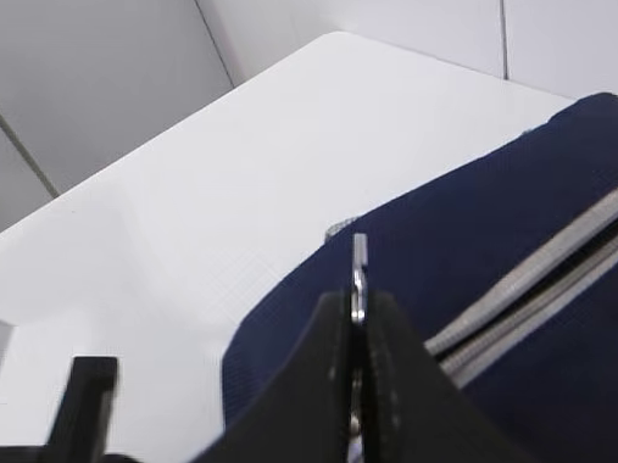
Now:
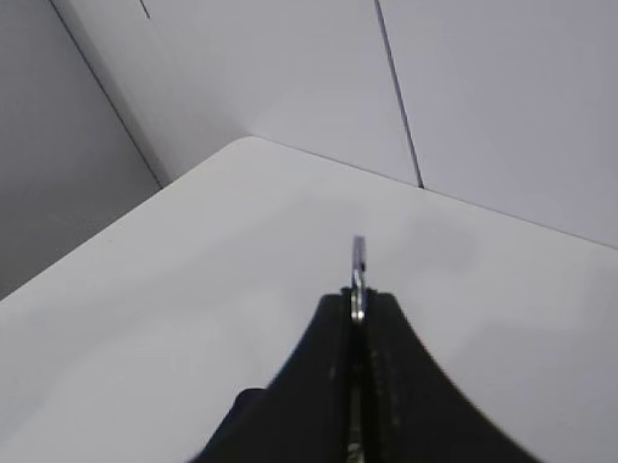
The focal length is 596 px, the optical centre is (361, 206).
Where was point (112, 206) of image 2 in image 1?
[191, 96]
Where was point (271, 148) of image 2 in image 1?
[359, 41]
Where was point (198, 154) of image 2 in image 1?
[278, 50]
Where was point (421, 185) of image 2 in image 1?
[506, 77]
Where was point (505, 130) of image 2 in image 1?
[599, 20]
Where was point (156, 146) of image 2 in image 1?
[234, 43]
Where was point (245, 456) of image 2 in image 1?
on the gripper
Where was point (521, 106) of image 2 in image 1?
out of view
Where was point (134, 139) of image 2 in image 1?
[213, 35]
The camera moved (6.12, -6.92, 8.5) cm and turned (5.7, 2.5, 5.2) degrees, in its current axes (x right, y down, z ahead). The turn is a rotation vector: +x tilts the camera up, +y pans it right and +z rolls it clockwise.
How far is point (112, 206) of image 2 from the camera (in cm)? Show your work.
In image 1: (191, 96)
Lens distortion: small
Without the rotation = (191, 96) rotated by (-5.7, -2.5, -5.2) degrees = (158, 172)
Shift in x = 158 - 112 = 46 px
Pixels from centre = 158 - 361 = -203 px
Depth = (focal length · move right - pixels from centre · move ahead) / shift = (596 · 6.12 - (-203) · 8.5) / 46 = (3647.52 - (-1725.5)) / 46 = 5373.02 / 46 = 116.8 cm
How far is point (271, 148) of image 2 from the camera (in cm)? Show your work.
In image 1: (359, 41)
Lens distortion: small
Without the rotation = (359, 41) rotated by (-5.7, -2.5, -5.2) degrees = (321, 105)
Shift in x = 321 - 271 = 50 px
Pixels from centre = 321 - 361 = -40 px
Depth = (focal length · move right - pixels from centre · move ahead) / shift = (596 · 6.12 - (-40) · 8.5) / 50 = (3647.52 - (-340)) / 50 = 3987.52 / 50 = 79.8 cm
